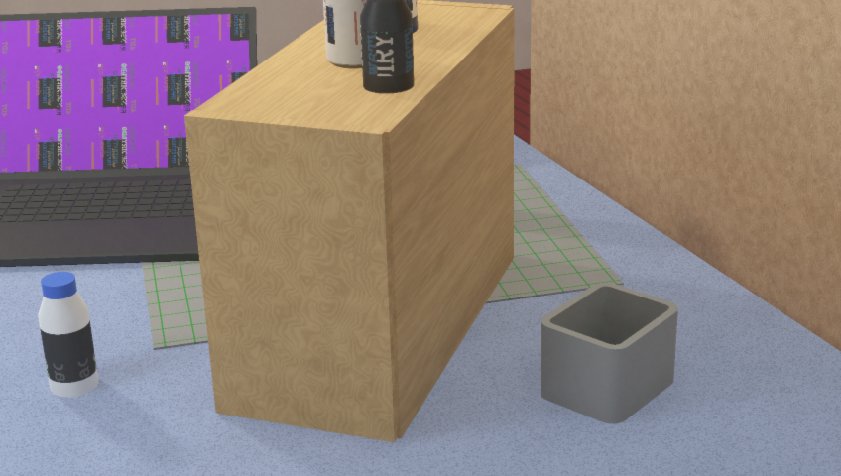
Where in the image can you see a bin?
(601,366)

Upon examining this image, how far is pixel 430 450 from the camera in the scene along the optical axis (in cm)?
113.2

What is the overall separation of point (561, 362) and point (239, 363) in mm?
279

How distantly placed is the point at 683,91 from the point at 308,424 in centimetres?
82.2

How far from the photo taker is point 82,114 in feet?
5.53

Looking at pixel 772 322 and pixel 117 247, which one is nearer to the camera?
pixel 772 322

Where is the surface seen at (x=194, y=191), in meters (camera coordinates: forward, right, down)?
(1.102, -0.184, -0.038)

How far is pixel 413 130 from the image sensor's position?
42.69 inches

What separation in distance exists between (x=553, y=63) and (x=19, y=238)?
0.90m

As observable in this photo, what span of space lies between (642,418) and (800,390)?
15.3 centimetres

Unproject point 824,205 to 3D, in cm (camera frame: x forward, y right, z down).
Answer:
(154.3, 46.3, -3.7)

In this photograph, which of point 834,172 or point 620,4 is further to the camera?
point 620,4

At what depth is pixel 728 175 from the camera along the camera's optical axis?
170.5 cm

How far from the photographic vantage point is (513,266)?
1444 millimetres

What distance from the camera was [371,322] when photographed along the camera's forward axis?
109.8 centimetres

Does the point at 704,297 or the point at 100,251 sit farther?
the point at 100,251

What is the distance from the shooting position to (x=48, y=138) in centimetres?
168.2

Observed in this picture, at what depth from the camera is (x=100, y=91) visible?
5.543ft

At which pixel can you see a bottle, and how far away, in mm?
(66, 337), 1202 mm
